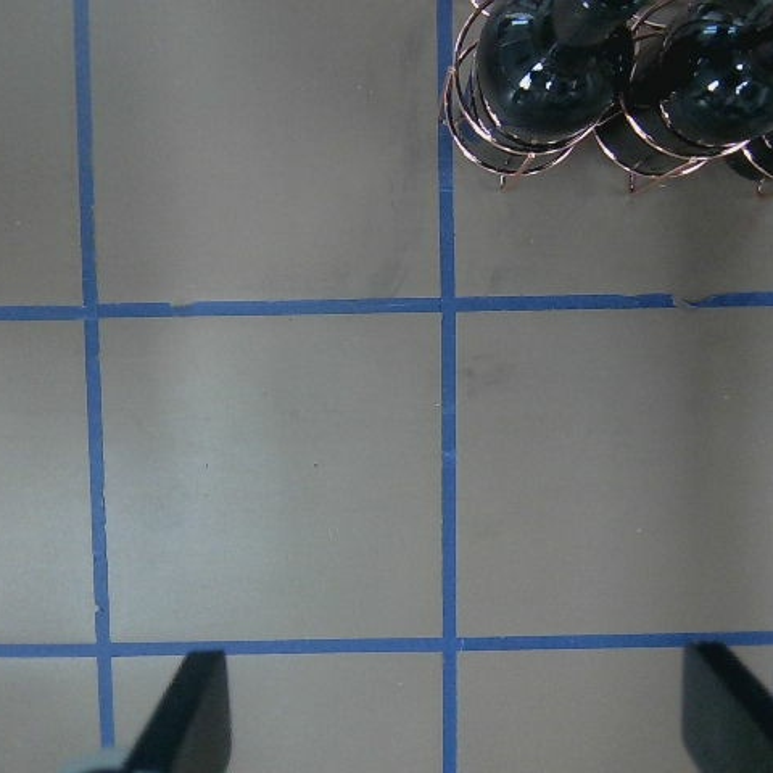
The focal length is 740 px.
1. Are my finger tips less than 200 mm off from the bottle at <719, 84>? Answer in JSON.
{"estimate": false}
